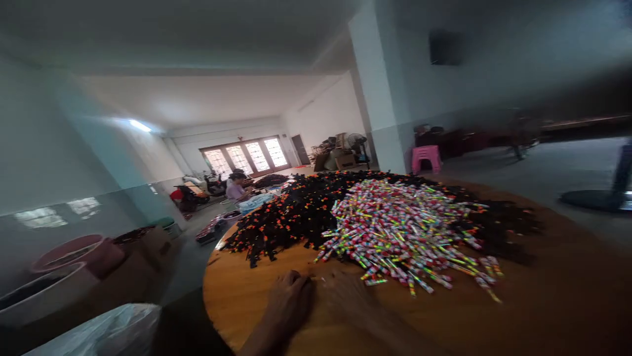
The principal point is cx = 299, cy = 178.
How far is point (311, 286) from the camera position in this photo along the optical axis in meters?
0.390

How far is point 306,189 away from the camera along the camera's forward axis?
675mm

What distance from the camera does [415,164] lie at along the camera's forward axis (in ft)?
9.025

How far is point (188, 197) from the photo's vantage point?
5.755 metres

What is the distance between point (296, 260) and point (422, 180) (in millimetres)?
687

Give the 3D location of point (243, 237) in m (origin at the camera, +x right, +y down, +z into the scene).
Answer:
(-0.245, 0.347, 0.679)

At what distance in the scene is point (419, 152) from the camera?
2599 millimetres

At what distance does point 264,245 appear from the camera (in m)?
0.595

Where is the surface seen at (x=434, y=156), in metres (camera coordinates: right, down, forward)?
(2.112, -0.444, 2.394)

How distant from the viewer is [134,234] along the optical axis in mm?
2059

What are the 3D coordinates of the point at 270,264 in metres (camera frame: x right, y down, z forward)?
(-0.093, 0.382, 0.512)

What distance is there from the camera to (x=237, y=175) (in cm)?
259.6

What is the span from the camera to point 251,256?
0.561 m
